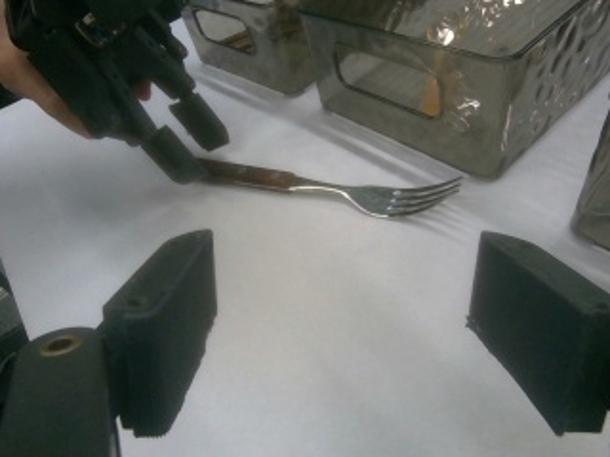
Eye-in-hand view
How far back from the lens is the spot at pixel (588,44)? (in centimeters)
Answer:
About 22.7cm from the camera.
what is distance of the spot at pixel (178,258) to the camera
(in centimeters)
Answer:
Close to 8.3cm.
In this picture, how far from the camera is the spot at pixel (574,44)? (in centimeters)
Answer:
About 21.6cm from the camera.
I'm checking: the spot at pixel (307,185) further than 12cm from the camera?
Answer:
yes
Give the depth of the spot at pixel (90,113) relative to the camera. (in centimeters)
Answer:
Close to 22.2cm.
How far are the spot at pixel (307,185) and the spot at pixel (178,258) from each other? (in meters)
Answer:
Looks like 0.187m.
